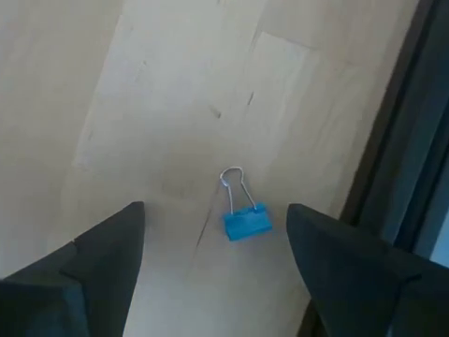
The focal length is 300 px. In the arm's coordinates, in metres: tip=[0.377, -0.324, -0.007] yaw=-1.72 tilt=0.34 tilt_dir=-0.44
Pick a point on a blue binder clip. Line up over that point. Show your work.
Blue binder clip: at (243, 220)
Where the gripper would land: (210, 218)
Error right in the picture ~ 0.010 m
Error up in the picture ~ 0.000 m
Picture right, in the arm's axes = (cos(yaw), sin(yaw)) = (cos(-1.72), sin(-1.72)) = (-0.149, -0.989)
Picture up, in the arm's axes = (-sin(yaw), cos(yaw)) = (0.989, -0.149)
Move = error right * picture right + error up * picture up = 0.010 * (-0.149, -0.989) + 0.000 * (0.989, -0.149) = (-0.001, -0.010) m
New position = tip + move = (0.377, -0.324) + (-0.001, -0.010) = (0.376, -0.334) m
Distance to move = sqrt((-0.001)**2 + (-0.010)**2) = 0.010 m
Lined up already (within 0.02 m)? 0.010 < 0.02, so yes
